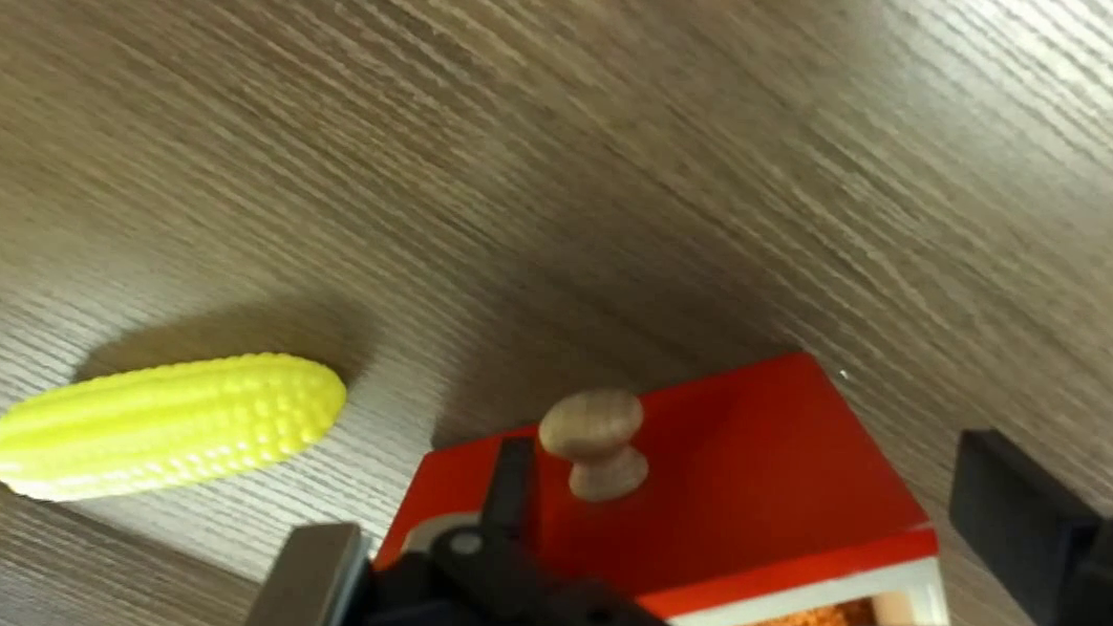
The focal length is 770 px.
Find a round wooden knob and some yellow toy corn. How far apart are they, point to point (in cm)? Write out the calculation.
Round wooden knob: at (595, 429), depth ~ 17.0 cm
Yellow toy corn: at (168, 425), depth ~ 19.4 cm
Offset in the image plane ~ 10.9 cm
Depth offset = 19.4 - 17.0 = 2.4 cm
Distance = sqrt(offset in the image plane**2 + depth offset**2) = sqrt(10.9**2 + 2.4**2) = 11.2 cm
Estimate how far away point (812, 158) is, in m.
0.194
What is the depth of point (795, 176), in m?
0.196
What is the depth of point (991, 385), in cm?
22.2
